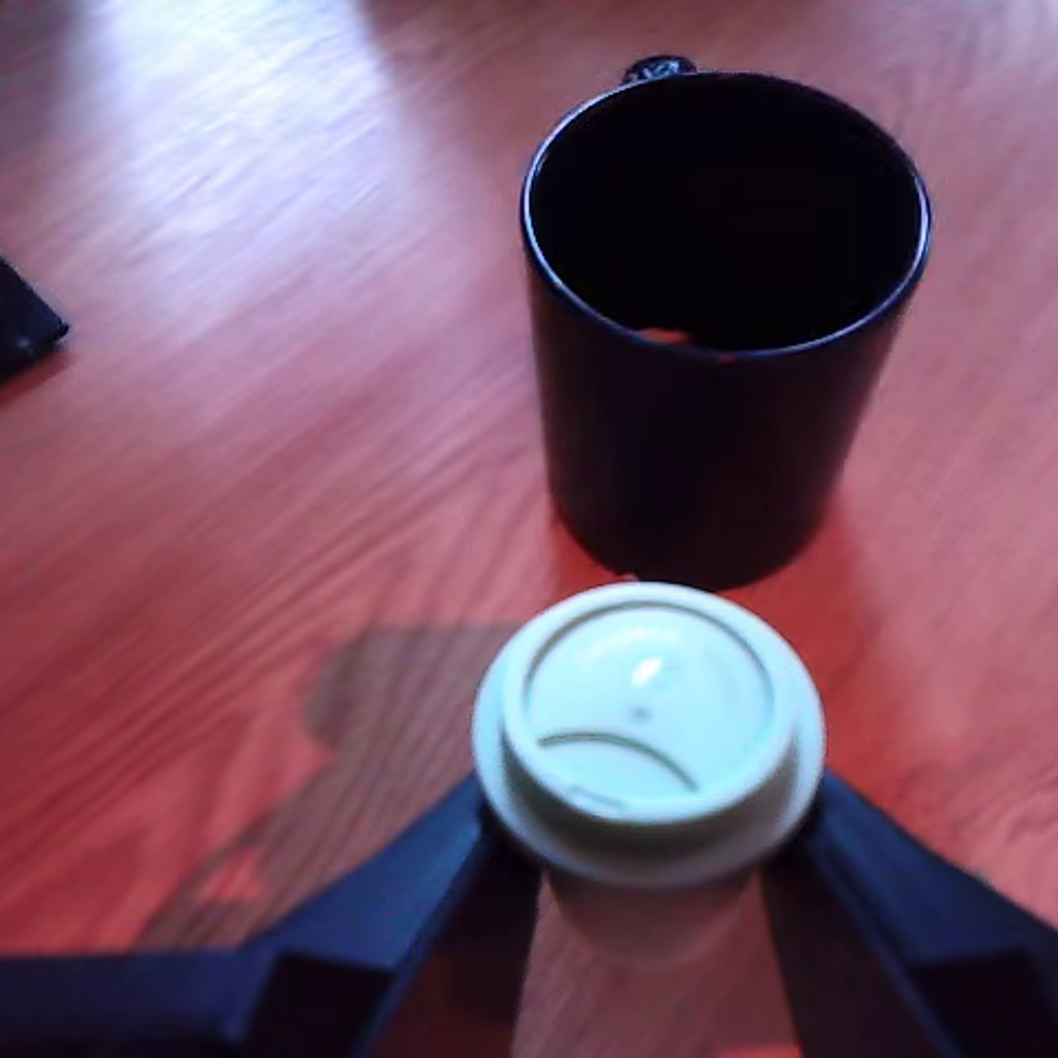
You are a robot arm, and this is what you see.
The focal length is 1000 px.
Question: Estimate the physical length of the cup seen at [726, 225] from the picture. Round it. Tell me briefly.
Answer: Probably 0.12 m.

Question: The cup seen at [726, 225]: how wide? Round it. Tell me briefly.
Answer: Around 0.08 m, I'd say.

